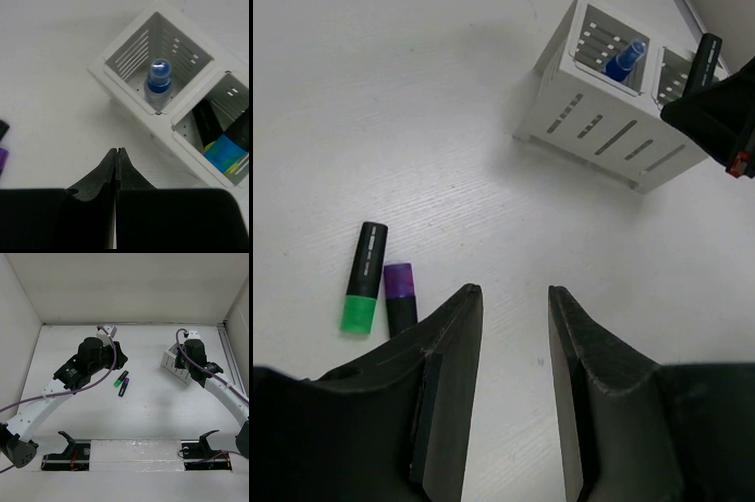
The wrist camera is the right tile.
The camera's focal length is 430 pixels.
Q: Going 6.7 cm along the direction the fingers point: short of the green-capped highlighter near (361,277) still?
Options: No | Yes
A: Yes
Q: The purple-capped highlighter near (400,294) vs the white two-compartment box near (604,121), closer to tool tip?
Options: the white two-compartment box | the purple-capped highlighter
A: the purple-capped highlighter
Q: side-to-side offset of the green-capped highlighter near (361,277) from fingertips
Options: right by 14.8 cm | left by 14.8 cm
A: left by 14.8 cm
